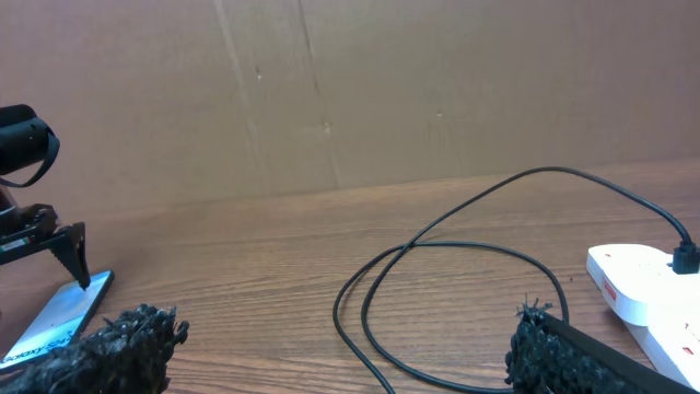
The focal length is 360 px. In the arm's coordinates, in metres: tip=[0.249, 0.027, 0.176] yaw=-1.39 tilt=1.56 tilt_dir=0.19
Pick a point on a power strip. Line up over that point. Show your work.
Power strip: at (650, 294)
Where the gripper would land: below the picture
Gap right in the picture ≈ 0.198 m
Gap up in the picture ≈ 0.134 m
Picture right, in the arm's axes = (cos(yaw), sin(yaw)) = (cos(-1.39), sin(-1.39)) = (0.180, -0.984)
Picture up, in the arm's axes = (-sin(yaw), cos(yaw)) = (0.984, 0.180)
Move = gap right · picture right + gap up · picture up = 0.198 · (0.180, -0.984) + 0.134 · (0.984, 0.180) = (0.167, -0.171) m
Goal = tip + move = (0.249, 0.027) + (0.167, -0.171) = (0.416, -0.144) m
Distance to move = √(0.167² + (-0.171)²) = 0.239 m
Already lined up (within 0.02 m)? 0.239 ≥ 0.02, so no
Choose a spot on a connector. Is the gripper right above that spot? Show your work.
Connector: at (686, 253)
Where the gripper would land: below the picture
Gap right in the picture ≈ 0.223 m
Gap up in the picture ≈ 0.140 m
Picture right, in the arm's axes = (cos(yaw), sin(yaw)) = (cos(-1.39), sin(-1.39)) = (0.180, -0.984)
Picture up, in the arm's axes = (-sin(yaw), cos(yaw)) = (0.984, 0.180)
Move = gap right · picture right + gap up · picture up = 0.223 · (0.180, -0.984) + 0.140 · (0.984, 0.180) = (0.178, -0.194) m
Goal = tip + move = (0.249, 0.027) + (0.178, -0.194) = (0.427, -0.167) m
Distance to move = √(0.178² + (-0.194)²) = 0.263 m
Lined up (within 0.02 m)? 0.263 ≥ 0.02, so no
